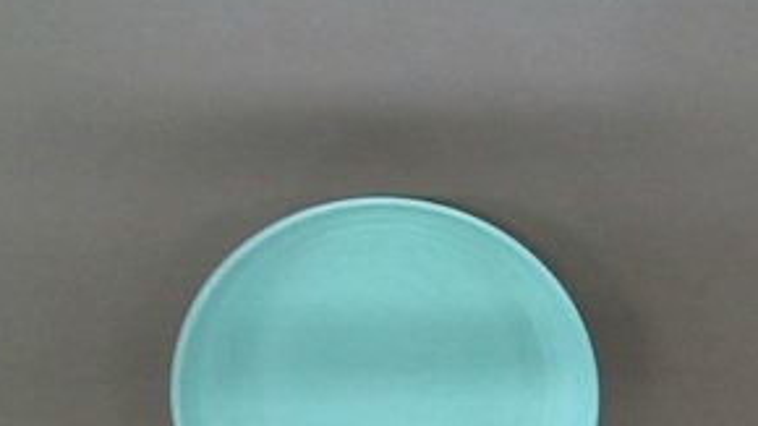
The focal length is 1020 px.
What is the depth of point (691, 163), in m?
0.465
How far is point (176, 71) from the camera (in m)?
0.453
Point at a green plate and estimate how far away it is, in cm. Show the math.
Pixel: (388, 382)
Endpoints: (173, 393), (597, 393)
Apparent size = 597 - 173 = 424 px
Real size ≈ 19.6 cm
Distance = focal length · real size / apparent size = 1020 · 19.6 / 424 = 47.2 cm
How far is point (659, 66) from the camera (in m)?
0.453
